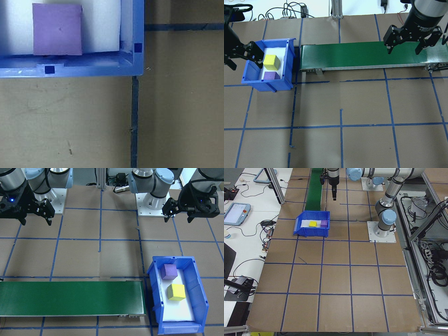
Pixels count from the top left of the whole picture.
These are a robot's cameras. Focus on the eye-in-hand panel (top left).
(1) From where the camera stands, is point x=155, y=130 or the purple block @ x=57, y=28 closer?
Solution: purple block @ x=57, y=28
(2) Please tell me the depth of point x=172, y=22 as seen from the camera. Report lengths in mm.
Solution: 469
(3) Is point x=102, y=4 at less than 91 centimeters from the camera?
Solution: yes
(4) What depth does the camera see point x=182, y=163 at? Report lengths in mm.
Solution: 508
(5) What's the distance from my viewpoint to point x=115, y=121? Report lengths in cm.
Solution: 48.9
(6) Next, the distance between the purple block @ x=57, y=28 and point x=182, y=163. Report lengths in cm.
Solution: 29.6
